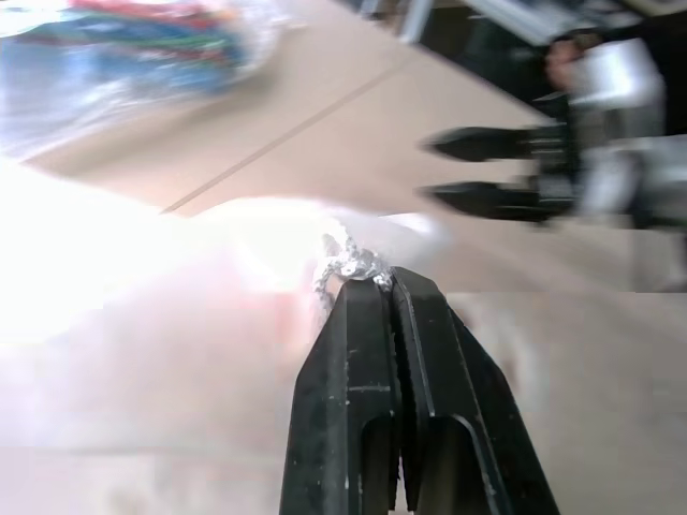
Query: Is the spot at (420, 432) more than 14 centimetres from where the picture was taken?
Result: no
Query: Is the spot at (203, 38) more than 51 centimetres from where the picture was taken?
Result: no
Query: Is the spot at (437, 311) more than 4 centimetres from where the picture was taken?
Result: yes
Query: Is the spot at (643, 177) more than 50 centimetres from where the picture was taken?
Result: no
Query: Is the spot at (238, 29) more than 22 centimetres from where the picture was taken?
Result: yes
